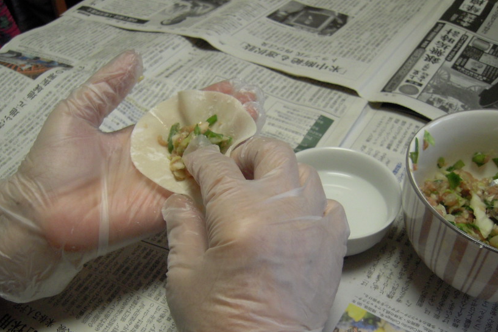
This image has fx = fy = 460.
* **the transparent plastic glove at pixel [69, 193] depth (inches):** 11.8
* **the white ceramic bowl at pixel [357, 192] depth (inches):** 13.2
* **the dumpling wrapper at pixel [185, 116] depth (inches):** 13.4
* **the chopped vegetable filling at pixel [187, 137] depth (inches):** 12.4
* **est. distance the white ceramic bowl at pixel [357, 192] to the chopped vegetable filling at pixel [187, 137] (inches):** 5.0
